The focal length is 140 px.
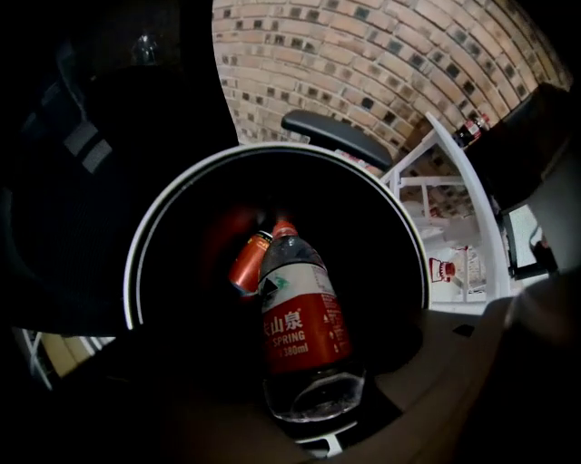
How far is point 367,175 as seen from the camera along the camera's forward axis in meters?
0.118

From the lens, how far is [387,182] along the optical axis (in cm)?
49.9

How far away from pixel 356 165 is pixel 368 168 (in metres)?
0.643

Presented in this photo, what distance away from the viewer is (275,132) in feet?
2.209

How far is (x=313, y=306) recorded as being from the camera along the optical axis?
7.5 centimetres

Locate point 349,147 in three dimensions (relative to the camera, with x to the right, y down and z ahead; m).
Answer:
(0.093, -0.152, 0.232)

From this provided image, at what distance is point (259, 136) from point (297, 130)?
2.208 feet

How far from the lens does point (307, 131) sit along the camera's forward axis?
0.751 feet

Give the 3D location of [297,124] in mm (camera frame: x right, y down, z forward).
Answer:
(-7, -193, 222)

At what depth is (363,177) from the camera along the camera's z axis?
12.0 centimetres

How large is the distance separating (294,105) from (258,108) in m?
0.215

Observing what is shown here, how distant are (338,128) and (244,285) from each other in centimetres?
34.3

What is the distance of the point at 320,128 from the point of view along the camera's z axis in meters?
0.224

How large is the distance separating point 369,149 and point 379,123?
371 millimetres

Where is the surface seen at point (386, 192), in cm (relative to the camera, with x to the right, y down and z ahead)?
(8.2, -3.3, 11.7)

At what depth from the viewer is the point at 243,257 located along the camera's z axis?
22.0cm

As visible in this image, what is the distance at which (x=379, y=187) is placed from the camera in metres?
0.119

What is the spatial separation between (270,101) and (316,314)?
2.642 feet
